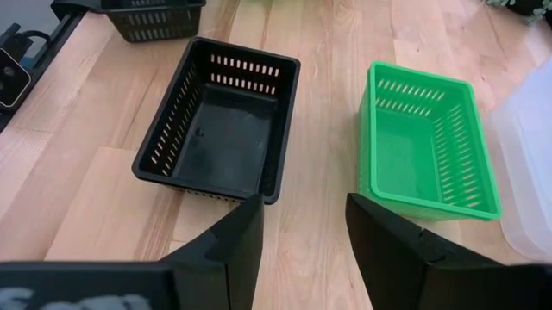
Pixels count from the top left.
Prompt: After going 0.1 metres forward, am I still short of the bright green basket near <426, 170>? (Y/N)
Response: Y

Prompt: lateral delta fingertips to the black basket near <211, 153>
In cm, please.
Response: 7.7 centimetres to the left

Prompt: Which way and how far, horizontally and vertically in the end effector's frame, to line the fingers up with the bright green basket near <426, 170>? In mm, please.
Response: 149 millimetres to the right, then 65 millimetres down

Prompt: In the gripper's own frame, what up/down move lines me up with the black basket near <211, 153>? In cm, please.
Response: 4.0 centimetres down

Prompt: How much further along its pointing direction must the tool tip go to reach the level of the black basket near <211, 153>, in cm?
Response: About 16.9 centimetres

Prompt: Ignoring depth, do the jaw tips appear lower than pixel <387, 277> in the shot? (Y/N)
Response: N

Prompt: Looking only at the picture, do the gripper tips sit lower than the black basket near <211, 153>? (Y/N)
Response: Y

